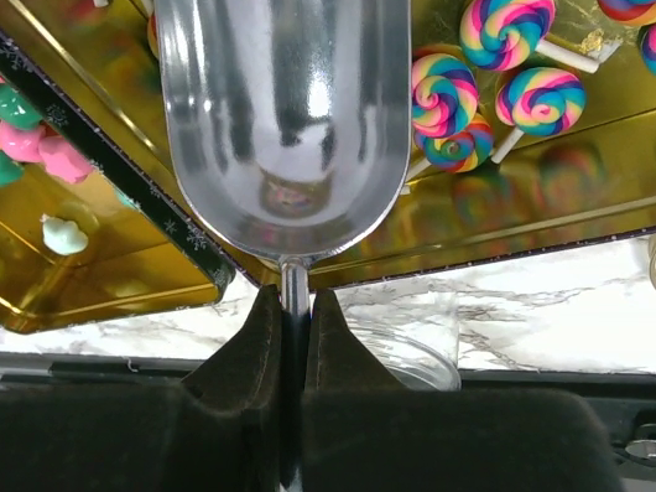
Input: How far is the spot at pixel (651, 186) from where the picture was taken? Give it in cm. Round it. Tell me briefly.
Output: The spot at pixel (651, 186) sits 14 centimeters from the camera.
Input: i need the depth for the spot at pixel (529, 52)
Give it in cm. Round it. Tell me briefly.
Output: The spot at pixel (529, 52) sits 14 centimeters from the camera.
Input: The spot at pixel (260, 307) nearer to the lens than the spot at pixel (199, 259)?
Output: yes
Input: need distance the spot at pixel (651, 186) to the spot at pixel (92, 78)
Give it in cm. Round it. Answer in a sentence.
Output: The vector from the spot at pixel (651, 186) to the spot at pixel (92, 78) has a length of 17 centimeters.
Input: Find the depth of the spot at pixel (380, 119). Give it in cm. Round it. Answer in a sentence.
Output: Measured from the camera, the spot at pixel (380, 119) is 10 centimeters away.
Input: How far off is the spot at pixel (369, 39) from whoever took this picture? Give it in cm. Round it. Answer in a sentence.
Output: Looking through the camera, the spot at pixel (369, 39) is about 9 centimeters away.
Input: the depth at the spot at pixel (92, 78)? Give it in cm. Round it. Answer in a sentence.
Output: The camera sees the spot at pixel (92, 78) at a depth of 14 centimeters.
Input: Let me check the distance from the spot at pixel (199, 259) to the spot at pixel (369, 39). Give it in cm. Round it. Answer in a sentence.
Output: The spot at pixel (369, 39) lies at a distance from the spot at pixel (199, 259) of about 11 centimeters.
